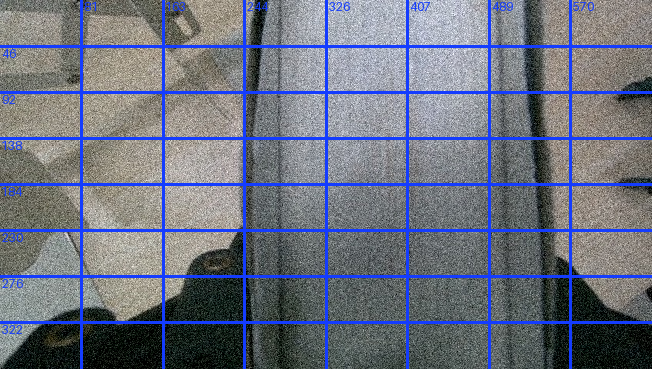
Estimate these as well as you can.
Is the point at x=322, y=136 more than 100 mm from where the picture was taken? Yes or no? no
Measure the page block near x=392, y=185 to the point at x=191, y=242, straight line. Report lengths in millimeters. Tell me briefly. Around 252 mm.
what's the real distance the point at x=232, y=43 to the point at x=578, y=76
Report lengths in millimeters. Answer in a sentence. It's about 322 mm.
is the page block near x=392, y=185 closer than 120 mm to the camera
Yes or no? yes
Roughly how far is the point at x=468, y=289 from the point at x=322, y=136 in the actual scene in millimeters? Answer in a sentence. My estimate is 39 mm.
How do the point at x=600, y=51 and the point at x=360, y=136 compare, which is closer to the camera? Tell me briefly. Looks like the point at x=360, y=136.
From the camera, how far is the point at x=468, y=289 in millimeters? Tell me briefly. Approximately 60 mm.
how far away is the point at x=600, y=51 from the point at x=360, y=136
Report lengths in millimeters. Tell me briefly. Best guess: 379 mm.
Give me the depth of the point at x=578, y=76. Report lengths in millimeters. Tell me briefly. Estimated at 313 mm.
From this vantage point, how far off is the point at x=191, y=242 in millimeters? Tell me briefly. Approximately 276 mm.
